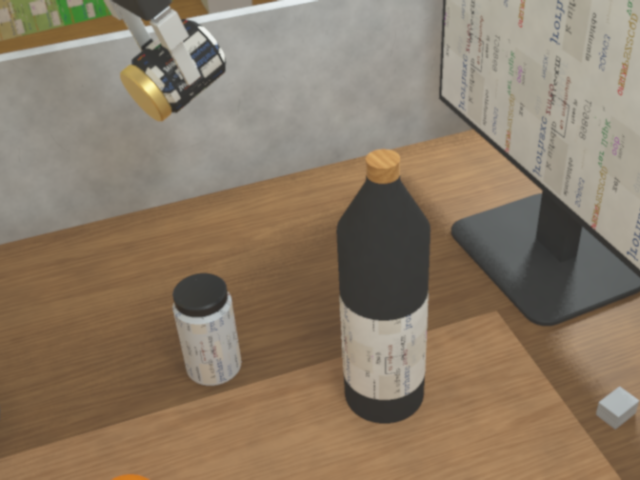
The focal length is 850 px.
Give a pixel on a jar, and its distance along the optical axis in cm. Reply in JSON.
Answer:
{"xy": [207, 329], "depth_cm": 90.2}

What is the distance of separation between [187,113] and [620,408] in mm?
700

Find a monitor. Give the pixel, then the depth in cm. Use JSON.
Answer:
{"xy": [612, 148], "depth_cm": 89.9}

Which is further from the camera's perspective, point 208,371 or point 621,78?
point 208,371

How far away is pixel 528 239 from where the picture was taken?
1.118m

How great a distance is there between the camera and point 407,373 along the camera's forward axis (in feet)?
2.841

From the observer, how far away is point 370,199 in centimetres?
75.4

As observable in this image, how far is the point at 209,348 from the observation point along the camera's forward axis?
921mm

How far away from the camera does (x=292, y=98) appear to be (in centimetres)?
126.1

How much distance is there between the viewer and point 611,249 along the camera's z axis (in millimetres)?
954

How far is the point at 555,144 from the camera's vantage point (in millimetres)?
994

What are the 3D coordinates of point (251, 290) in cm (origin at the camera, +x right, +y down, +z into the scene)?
(-8.7, 6.4, 108.5)

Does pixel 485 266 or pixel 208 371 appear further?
pixel 485 266

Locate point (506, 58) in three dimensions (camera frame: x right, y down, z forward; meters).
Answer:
(0.227, -0.222, 1.038)

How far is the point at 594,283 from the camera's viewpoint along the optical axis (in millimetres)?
1047

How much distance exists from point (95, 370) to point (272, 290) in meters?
0.236

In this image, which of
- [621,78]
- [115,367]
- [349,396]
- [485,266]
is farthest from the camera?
[485,266]

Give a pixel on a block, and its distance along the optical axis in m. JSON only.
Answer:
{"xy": [617, 408], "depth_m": 0.885}

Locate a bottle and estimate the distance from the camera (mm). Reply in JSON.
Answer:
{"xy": [384, 294], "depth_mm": 788}

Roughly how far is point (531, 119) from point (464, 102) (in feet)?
0.522

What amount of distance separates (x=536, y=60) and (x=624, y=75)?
0.149 m
